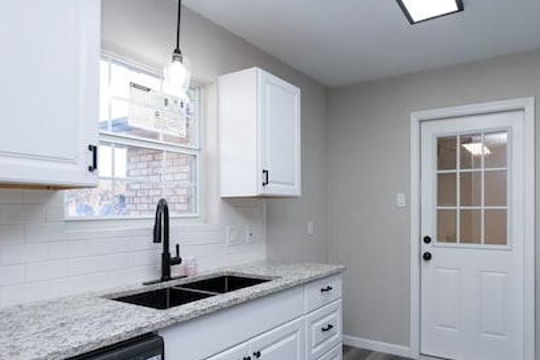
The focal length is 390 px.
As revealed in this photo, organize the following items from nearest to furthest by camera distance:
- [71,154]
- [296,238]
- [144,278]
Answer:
[71,154]
[144,278]
[296,238]

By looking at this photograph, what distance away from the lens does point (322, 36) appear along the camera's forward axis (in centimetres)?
272

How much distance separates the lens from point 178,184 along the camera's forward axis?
2.44 m

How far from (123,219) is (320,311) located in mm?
1214

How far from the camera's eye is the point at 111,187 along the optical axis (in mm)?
2129

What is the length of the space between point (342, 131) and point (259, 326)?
7.63ft

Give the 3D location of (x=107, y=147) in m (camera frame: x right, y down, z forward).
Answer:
(-0.82, -0.16, 2.13)

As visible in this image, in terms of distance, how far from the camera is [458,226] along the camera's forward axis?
3033mm

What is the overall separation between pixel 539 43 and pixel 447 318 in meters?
2.20

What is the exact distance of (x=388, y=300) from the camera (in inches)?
129

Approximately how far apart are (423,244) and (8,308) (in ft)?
9.17

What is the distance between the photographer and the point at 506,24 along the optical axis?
94.9 inches

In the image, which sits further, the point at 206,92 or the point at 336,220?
the point at 336,220

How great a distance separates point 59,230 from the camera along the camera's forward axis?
5.92 feet

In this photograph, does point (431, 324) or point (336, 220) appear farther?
point (336, 220)

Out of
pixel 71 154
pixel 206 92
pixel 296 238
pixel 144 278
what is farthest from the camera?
pixel 296 238

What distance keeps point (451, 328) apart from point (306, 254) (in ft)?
4.48

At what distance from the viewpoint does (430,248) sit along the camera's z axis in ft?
10.3

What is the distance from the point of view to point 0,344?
3.85ft

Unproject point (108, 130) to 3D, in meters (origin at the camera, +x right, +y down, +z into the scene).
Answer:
(-0.81, -0.25, 2.12)

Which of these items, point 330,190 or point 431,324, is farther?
point 330,190

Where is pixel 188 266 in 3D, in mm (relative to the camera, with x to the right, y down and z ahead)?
(-450, 494, 2243)

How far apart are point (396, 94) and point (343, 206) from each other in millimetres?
1116
